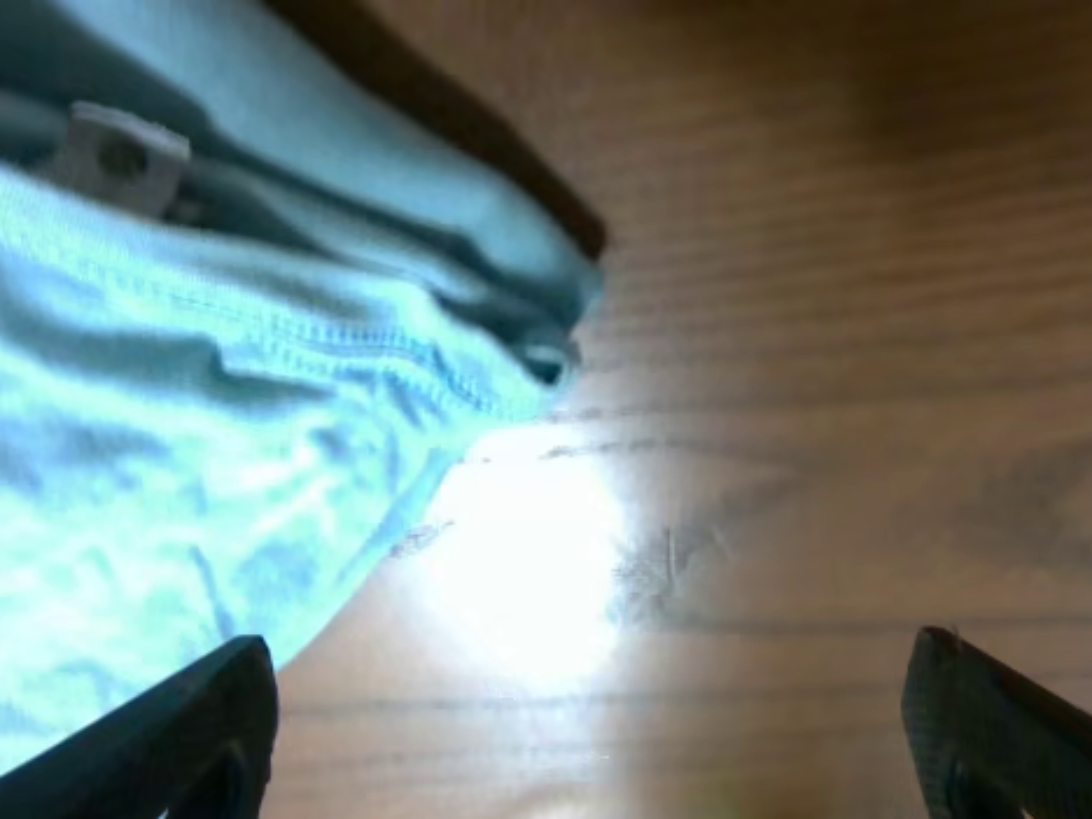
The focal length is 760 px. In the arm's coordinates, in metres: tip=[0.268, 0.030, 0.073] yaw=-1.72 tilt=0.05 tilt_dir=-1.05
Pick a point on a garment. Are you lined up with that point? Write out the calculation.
Garment: pixel (166, 407)
Where the gripper would land: (570, 422)
Gap right in the picture ≈ -0.090 m
Gap up in the picture ≈ 0.006 m
Picture right, in the arm's axes = (cos(yaw), sin(yaw)) = (cos(-1.72), sin(-1.72)) = (-0.149, -0.989)
Picture up, in the arm's axes = (-sin(yaw), cos(yaw)) = (0.989, -0.149)
Move = gap right × picture right + gap up × picture up = -0.090 × (-0.149, -0.989) + 0.006 × (0.989, -0.149) = (0.019, 0.088) m
Target = tip + move = (0.268, 0.030) + (0.019, 0.088) = (0.287, 0.118) m
Length of the move = √(0.019² + 0.088²) = 0.090 m
Lined up (within 0.02 m)? 0.090 ≥ 0.02, so no
